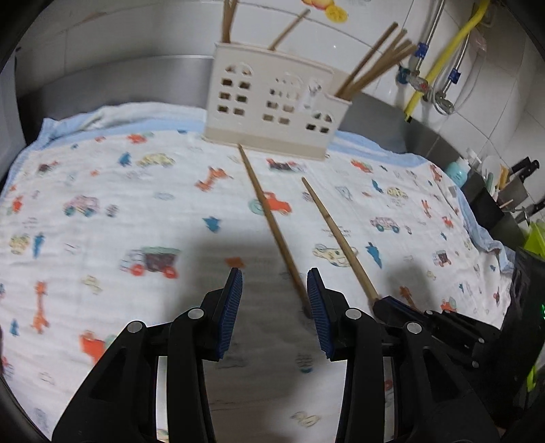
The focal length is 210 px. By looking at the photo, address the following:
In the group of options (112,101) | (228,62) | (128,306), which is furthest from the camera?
(112,101)

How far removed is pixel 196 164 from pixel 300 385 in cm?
25.2

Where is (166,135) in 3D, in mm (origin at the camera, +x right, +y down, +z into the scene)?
(-162, -127, 264)

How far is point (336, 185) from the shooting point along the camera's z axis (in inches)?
11.18

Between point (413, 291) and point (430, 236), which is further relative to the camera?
point (430, 236)

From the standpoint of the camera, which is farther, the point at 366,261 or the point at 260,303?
the point at 366,261

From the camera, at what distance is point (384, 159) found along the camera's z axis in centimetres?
41.6

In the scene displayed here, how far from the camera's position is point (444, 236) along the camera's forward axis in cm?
29.5

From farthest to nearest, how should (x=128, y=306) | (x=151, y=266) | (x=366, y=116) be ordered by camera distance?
(x=366, y=116) > (x=151, y=266) > (x=128, y=306)

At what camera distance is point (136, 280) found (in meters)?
0.135

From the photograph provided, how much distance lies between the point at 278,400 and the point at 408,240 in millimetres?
258

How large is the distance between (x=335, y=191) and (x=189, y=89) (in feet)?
0.942

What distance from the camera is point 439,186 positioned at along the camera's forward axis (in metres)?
0.421

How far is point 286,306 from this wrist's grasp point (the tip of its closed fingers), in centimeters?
4.5

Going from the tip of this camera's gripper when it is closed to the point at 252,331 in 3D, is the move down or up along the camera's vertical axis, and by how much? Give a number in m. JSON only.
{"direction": "down", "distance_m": 0.046}

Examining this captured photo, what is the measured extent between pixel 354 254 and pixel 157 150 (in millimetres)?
275

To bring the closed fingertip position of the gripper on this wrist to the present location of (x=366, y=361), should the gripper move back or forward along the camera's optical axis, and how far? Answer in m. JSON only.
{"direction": "back", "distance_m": 0.079}

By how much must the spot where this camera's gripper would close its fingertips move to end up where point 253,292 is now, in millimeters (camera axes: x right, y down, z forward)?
(-16, 22, 29)

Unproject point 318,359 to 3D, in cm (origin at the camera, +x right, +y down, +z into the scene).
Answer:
(3.4, 10.8, 13.5)

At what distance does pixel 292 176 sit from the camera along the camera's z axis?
26.9 centimetres

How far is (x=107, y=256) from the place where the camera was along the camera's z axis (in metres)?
0.137

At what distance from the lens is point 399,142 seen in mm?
472

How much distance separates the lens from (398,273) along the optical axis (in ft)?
0.688

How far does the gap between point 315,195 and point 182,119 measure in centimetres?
24.5

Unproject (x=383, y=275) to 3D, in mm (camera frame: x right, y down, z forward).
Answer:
(119, 60, 202)

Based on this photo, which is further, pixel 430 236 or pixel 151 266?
pixel 430 236
